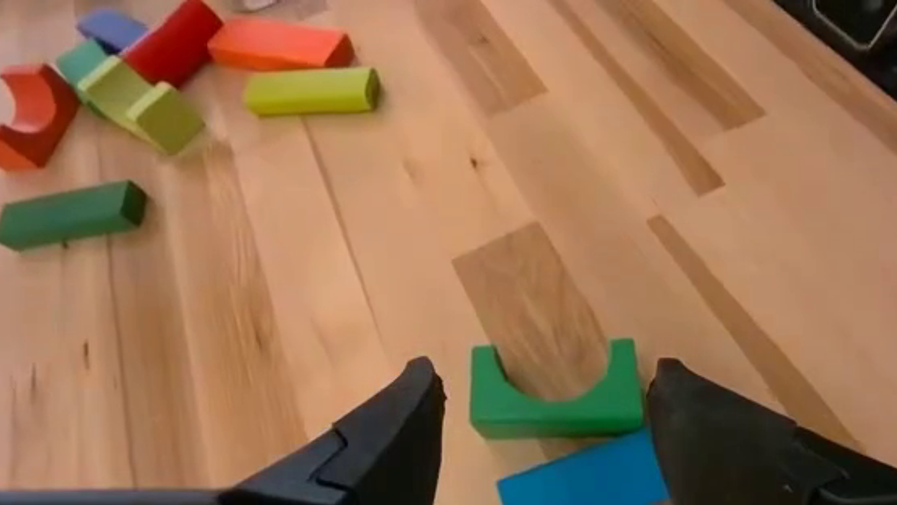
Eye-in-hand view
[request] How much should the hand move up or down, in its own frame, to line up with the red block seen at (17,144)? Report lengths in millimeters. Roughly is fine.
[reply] 35 millimeters up
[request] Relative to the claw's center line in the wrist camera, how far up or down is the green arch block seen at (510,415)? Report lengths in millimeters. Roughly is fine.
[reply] 46 millimeters down
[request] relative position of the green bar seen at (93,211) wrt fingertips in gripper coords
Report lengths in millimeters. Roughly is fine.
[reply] 227 millimeters to the left, 3 millimeters up, 180 millimeters forward
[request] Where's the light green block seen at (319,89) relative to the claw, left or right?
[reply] left
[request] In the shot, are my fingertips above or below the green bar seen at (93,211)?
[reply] below
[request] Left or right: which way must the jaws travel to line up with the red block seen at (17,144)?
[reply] left
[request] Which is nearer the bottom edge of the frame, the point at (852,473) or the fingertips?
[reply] the point at (852,473)
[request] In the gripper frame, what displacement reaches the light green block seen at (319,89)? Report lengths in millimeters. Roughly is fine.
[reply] 111 millimeters to the left, 64 millimeters up, 222 millimeters forward
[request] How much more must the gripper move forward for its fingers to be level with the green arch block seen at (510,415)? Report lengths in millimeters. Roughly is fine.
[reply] 62 millimeters
